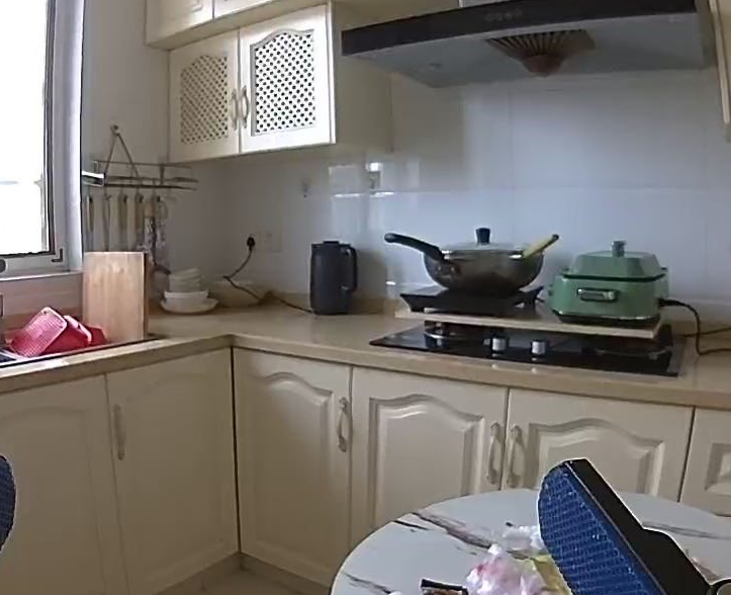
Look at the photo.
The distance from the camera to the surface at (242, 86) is 212.7 centimetres.
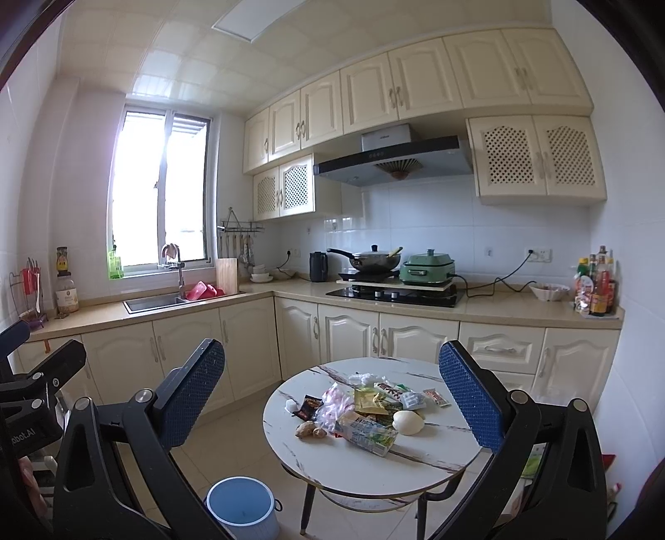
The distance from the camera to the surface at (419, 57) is 104.0 centimetres.
